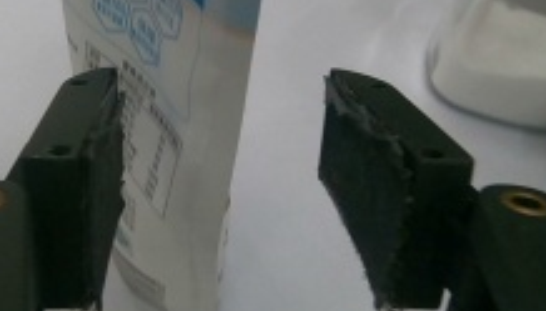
Q: How far is the spot at x=16, y=221 from me, looking through this camera in cm? Reply in plain English.
A: Roughly 6.7 cm.
Q: How far is the spot at x=46, y=156 from me, looking through this camera in cm? Reply in plain English.
A: Roughly 7.5 cm.
Q: How far is the spot at x=429, y=174 from me, looking through this camera in cm? Reply in plain English.
A: Roughly 8.2 cm.
Q: How far is the spot at x=271, y=106 from me, looking through this camera in cm? Reply in plain English.
A: Roughly 28.3 cm.
